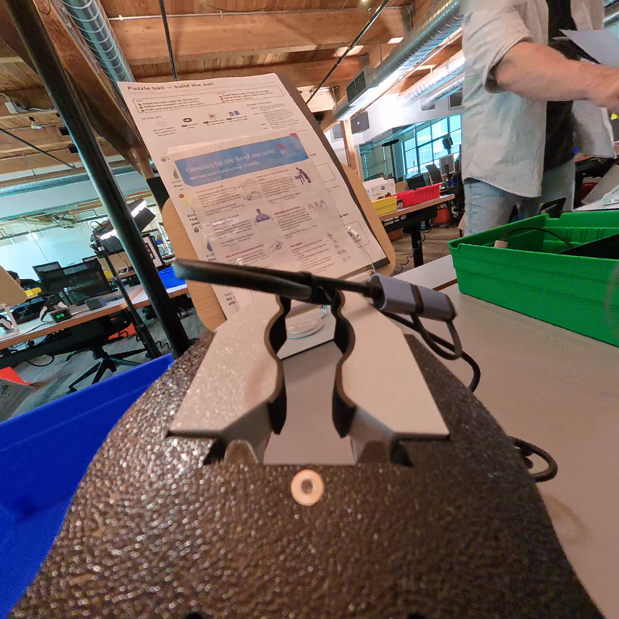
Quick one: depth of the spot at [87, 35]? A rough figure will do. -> 2.1 m
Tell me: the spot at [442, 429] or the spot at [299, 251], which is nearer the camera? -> the spot at [442, 429]
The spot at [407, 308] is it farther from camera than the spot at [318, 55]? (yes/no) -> no
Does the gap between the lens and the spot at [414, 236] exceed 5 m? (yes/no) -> no
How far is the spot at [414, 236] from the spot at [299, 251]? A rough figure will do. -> 2.3 m
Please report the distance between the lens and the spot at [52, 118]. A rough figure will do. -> 4.3 m
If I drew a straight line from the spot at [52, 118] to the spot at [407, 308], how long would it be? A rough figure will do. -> 6.7 m
